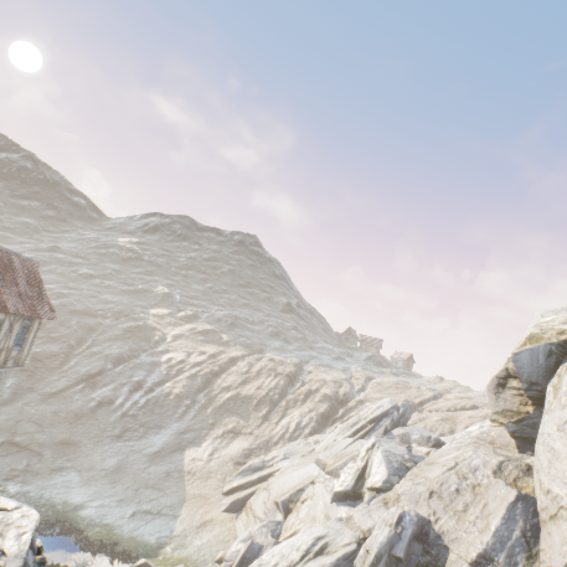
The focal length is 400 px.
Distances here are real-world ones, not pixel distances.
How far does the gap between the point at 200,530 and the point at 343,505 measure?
10.7m

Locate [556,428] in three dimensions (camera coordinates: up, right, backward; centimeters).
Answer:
(-671, 1255, -1687)

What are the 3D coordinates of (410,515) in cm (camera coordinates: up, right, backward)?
(-1187, 650, -1934)

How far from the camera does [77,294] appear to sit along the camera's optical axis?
2597 inches

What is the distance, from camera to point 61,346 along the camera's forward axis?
4989cm

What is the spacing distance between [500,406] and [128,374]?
1573 inches

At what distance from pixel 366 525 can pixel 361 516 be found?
77cm

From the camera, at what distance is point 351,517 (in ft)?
75.1

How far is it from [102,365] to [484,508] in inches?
1705

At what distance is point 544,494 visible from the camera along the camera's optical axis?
16517 mm

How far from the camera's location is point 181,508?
30.7 m

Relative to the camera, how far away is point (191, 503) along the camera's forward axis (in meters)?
31.5

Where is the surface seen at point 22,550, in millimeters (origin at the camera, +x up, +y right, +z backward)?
(-4263, -4089, -6635)

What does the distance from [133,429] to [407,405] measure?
26.5 m

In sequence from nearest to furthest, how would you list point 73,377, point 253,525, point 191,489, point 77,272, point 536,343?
point 536,343 < point 253,525 < point 191,489 < point 73,377 < point 77,272

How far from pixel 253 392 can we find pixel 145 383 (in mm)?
12614

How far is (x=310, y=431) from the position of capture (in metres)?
42.4

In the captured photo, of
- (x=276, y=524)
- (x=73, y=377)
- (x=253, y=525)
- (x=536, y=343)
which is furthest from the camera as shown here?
(x=73, y=377)

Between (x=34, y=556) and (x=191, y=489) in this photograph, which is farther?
(x=191, y=489)

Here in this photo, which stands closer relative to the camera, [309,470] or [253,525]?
[253,525]

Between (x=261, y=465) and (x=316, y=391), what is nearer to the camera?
(x=261, y=465)

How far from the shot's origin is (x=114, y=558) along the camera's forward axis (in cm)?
2409

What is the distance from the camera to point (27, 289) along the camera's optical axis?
23.8m
